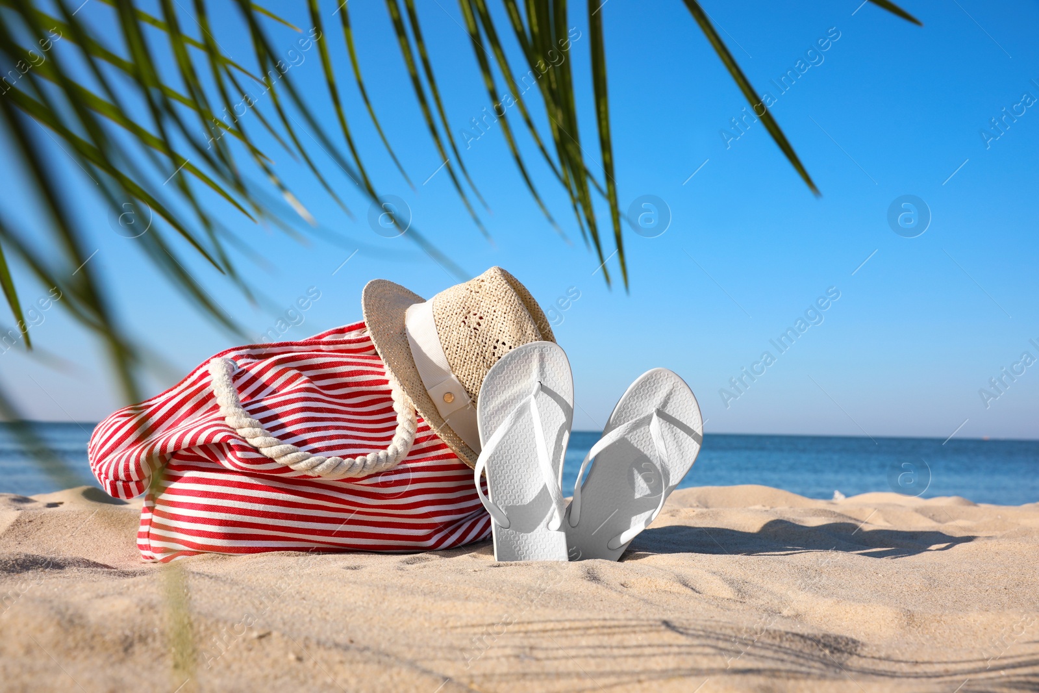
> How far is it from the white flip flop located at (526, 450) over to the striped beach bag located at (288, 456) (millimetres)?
about 268 mm
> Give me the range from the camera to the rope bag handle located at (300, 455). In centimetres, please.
about 89.9 cm
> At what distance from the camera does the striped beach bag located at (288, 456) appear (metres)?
about 0.896 m
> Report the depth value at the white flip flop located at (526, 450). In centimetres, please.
about 100.8 cm
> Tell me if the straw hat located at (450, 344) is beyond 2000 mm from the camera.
no
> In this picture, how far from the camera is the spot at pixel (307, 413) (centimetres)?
about 95.7 cm
